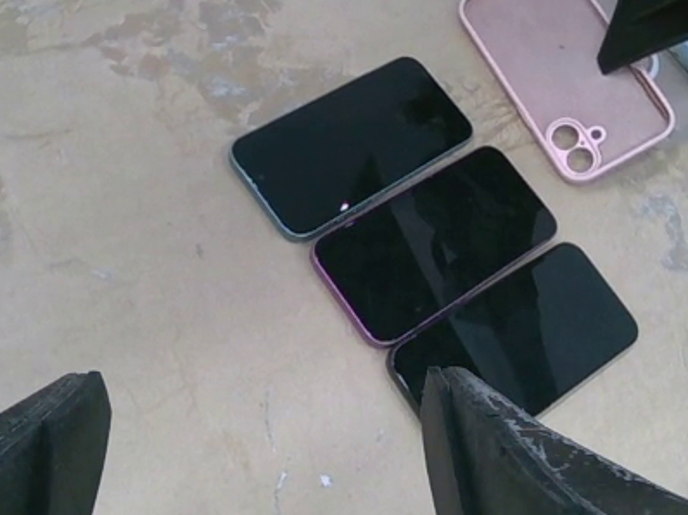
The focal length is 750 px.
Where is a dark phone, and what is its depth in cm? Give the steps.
Position in the image: (329, 156)
Edges: (324, 97), (381, 192)
Span in the image = √((381 - 324)² + (192 - 97)²) = 111 px
Physical span ≈ 6.8 cm
Distance = focal length · physical span / span in the image = 750 · 6.8 / 111 = 45.9 cm
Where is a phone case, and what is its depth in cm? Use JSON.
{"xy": [598, 118], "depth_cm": 49.0}
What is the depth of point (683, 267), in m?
0.46
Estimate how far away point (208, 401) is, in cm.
37.0
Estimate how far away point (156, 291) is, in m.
0.39
